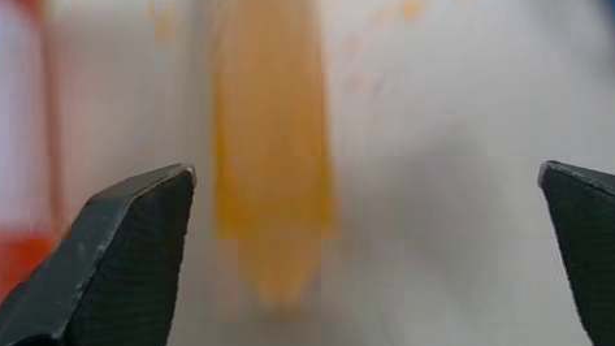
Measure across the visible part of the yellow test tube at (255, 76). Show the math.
Physical size: about 3.1 cm
Edges: (211, 78), (324, 73)
Size in pixels = sqrt((324 - 211)^2 + (78 - 73)^2) = 113 px
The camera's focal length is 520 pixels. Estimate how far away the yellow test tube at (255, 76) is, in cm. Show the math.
Depth = focal length * physical size / size in pixels = 520 * 3.1 / 113 = 14.3 cm
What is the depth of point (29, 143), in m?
0.128
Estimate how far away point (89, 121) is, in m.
0.138
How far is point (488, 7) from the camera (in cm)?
15.3
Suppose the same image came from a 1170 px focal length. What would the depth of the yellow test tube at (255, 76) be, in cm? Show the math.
Depth = focal length * physical size / size in pixels = 1170 * 3.1 / 113 = 32.1 cm
